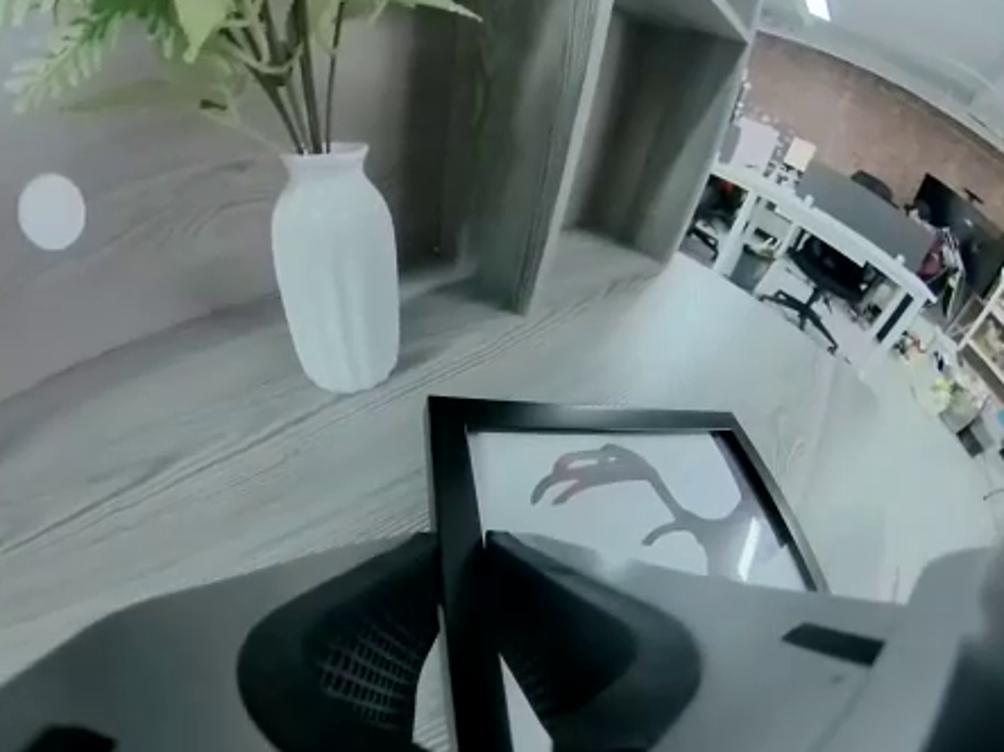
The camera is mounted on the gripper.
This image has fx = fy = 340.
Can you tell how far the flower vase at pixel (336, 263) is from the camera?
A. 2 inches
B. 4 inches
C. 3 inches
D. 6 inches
D
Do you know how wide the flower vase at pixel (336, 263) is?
2 inches
